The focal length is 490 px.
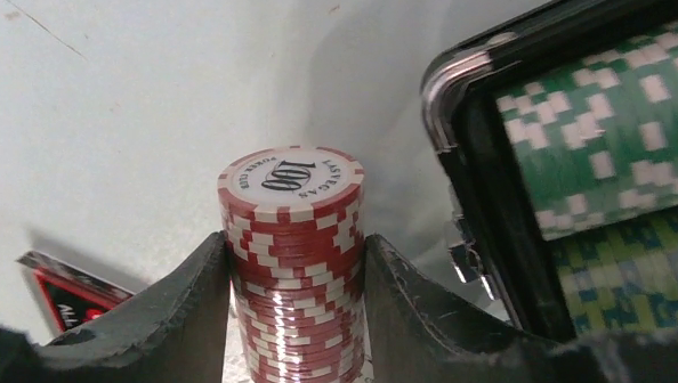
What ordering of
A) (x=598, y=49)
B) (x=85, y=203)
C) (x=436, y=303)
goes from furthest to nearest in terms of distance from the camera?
(x=85, y=203), (x=598, y=49), (x=436, y=303)

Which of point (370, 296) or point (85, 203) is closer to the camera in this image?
point (370, 296)

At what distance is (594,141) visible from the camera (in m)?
0.106

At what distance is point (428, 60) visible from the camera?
0.488 feet

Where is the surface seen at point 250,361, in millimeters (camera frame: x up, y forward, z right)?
(-48, 137, -25)

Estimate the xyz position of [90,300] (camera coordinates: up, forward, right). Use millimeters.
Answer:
(-48, 208, -109)

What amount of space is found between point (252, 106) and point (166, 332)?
10.3cm

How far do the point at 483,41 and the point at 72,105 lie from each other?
14.5 centimetres

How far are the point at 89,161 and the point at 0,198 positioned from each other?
54 mm

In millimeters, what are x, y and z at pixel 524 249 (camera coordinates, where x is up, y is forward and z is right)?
(-14, 125, 45)

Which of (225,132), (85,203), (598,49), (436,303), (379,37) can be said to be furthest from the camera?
(85,203)

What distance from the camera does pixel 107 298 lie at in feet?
0.681

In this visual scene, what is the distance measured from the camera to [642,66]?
0.105m

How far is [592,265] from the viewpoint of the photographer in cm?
12.7

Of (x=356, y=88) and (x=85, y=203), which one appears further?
(x=85, y=203)

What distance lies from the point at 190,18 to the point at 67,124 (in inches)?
2.67

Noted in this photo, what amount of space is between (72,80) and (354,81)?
10.3cm

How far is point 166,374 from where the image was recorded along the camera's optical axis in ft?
0.158

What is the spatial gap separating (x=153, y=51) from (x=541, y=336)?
14.8 cm

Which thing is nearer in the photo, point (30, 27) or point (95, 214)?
point (30, 27)

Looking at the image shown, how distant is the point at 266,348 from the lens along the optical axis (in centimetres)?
13.3

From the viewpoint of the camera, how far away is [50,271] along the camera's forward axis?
0.207m

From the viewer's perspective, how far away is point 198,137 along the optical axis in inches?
6.78
